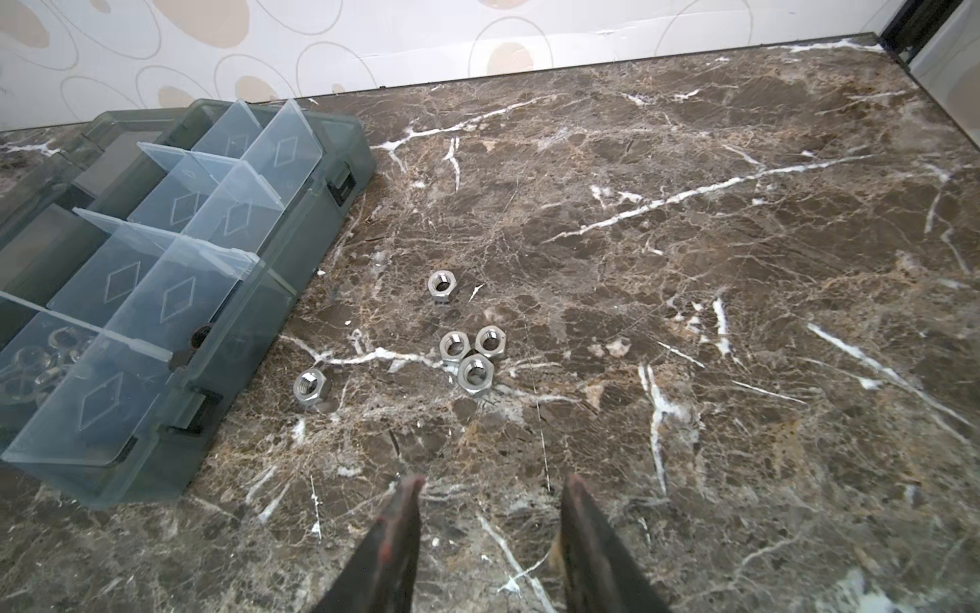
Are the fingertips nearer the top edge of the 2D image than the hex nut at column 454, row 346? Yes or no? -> no
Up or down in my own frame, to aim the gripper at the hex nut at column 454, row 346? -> down
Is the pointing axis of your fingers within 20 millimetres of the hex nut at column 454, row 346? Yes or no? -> no
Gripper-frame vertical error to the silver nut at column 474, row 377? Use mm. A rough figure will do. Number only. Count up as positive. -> -60
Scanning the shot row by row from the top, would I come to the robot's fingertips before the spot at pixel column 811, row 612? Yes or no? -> yes
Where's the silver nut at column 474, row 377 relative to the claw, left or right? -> left
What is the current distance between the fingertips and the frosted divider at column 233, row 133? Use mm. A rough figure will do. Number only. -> 388
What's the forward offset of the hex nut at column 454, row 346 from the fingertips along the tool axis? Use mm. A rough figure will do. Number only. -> 147
